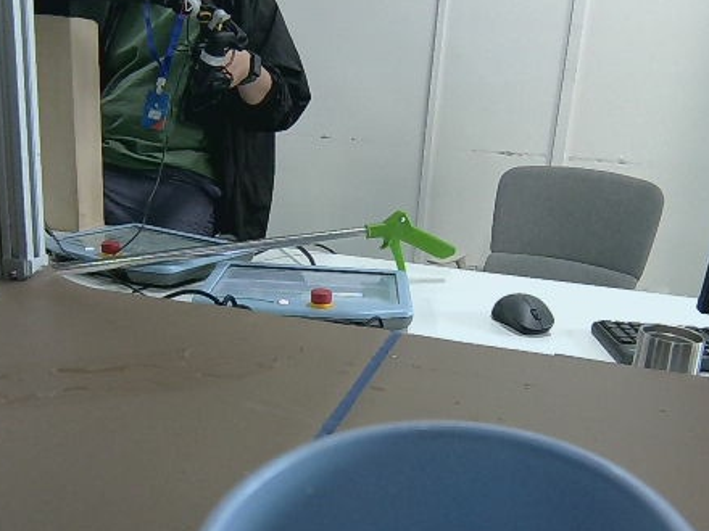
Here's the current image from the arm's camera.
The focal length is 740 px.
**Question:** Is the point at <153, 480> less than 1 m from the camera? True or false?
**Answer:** true

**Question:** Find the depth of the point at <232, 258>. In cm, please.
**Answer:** 120.8 cm

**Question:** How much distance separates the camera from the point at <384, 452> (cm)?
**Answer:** 15.2 cm

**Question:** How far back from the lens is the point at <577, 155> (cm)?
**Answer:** 243.7 cm

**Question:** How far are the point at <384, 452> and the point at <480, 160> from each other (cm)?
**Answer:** 242.6 cm

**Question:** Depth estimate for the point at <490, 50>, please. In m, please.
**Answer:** 2.429 m

